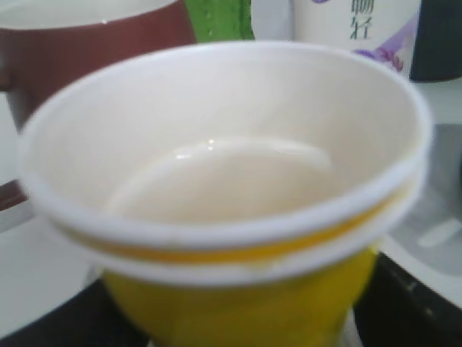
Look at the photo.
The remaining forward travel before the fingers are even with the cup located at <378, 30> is 7.3 cm.
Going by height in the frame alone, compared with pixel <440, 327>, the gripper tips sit higher.
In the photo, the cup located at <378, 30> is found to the right of the gripper.
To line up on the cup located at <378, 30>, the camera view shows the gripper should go up.
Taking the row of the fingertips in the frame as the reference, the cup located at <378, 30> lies above it.
